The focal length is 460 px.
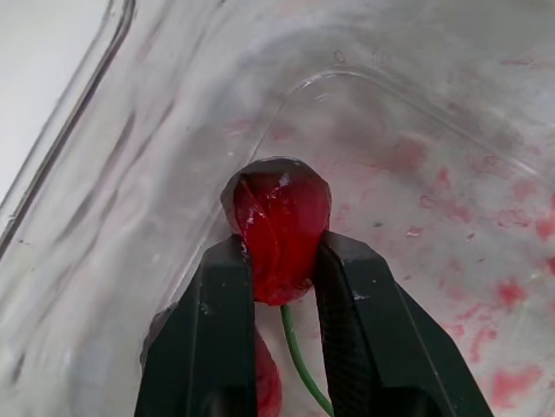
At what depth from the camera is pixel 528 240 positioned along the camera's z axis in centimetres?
11.4

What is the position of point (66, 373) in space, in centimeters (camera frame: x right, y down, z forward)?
(-5.0, 3.9, 10.4)

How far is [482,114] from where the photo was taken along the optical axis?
0.110 metres

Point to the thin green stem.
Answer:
(305, 374)

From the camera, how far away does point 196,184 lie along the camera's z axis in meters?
0.105

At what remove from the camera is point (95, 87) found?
0.097 meters

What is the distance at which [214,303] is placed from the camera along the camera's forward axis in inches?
2.74

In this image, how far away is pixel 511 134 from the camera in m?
0.111

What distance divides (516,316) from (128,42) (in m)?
0.112

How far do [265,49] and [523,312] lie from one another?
8.9cm

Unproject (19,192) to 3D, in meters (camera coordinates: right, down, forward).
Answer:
(-0.057, -0.004, 0.097)

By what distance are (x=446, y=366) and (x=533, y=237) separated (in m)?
0.064

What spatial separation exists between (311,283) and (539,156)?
0.063 meters

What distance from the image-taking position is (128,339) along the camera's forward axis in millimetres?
106

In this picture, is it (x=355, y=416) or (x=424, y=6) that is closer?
(x=355, y=416)

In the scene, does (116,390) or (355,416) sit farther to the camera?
(116,390)

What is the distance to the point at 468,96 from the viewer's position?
11.0 cm
